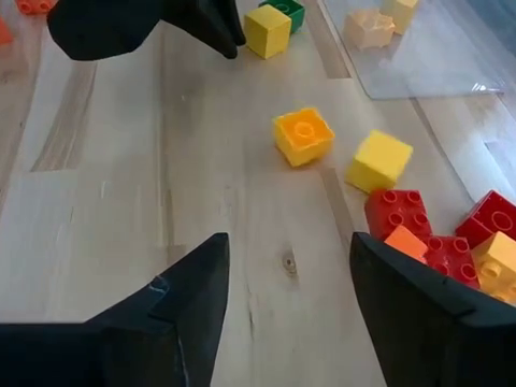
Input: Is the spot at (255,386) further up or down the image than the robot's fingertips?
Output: Down
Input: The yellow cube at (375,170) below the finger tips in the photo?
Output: No
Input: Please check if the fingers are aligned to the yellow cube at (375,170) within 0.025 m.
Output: No
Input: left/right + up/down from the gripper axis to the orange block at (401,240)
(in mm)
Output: right: 64; down: 36
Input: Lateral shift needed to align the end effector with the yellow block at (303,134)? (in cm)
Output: right: 1.6
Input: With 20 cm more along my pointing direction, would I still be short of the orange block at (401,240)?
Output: No
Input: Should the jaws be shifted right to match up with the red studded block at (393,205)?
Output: Yes
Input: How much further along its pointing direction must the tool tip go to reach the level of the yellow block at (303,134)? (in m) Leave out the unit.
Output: 0.145
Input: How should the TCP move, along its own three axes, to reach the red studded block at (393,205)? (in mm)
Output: right: 69; down: 28; forward: 104
